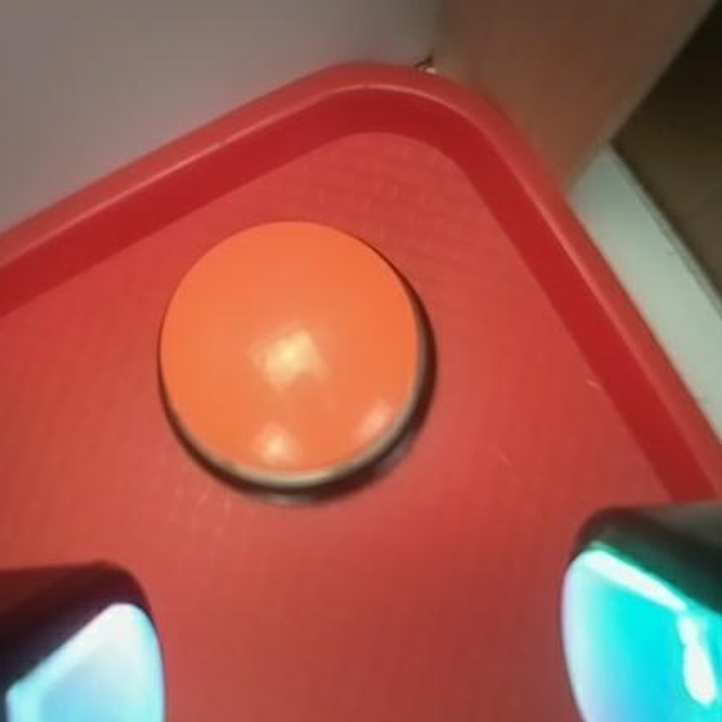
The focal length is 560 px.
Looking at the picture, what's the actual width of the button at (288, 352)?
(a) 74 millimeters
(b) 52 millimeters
a
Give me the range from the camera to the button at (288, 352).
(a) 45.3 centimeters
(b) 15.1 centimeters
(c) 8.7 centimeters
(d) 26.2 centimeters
b
